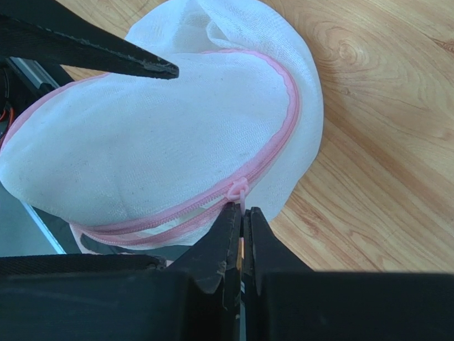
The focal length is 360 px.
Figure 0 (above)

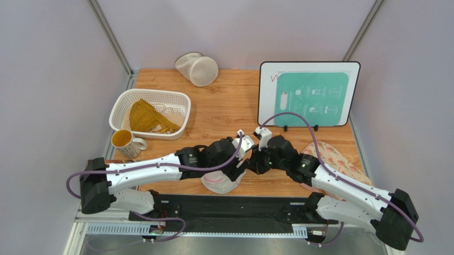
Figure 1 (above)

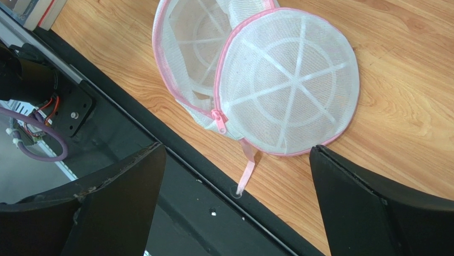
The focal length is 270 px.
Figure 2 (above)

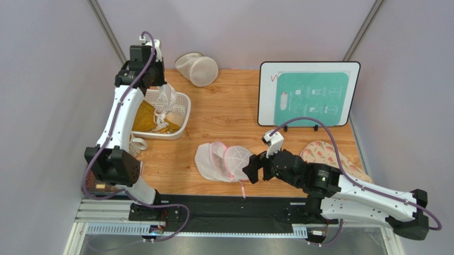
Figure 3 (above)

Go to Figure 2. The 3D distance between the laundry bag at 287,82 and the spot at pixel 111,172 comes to 20.5 cm.
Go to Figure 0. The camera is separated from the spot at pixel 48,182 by 14.7 cm.
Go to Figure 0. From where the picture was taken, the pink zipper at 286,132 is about 15.9 cm away.
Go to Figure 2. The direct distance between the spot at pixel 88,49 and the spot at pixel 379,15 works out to 42.3 cm.
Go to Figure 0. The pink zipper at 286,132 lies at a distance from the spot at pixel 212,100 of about 3.8 cm.
